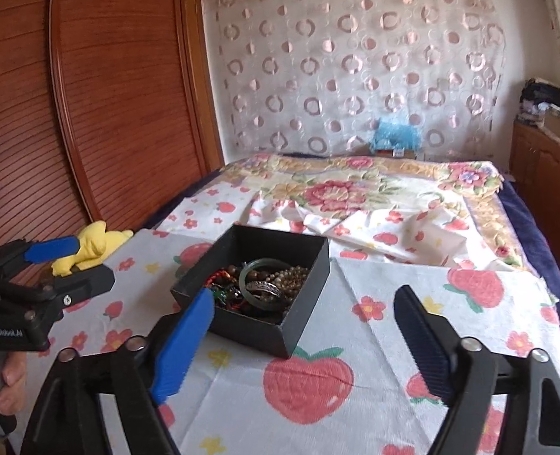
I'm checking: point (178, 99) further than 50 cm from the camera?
yes
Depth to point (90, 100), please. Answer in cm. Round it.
approximately 71 cm
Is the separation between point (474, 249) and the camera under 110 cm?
yes
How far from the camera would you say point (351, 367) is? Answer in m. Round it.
approximately 0.21 m
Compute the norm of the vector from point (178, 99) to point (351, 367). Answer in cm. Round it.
approximately 133 cm
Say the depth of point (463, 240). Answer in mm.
approximately 560 mm
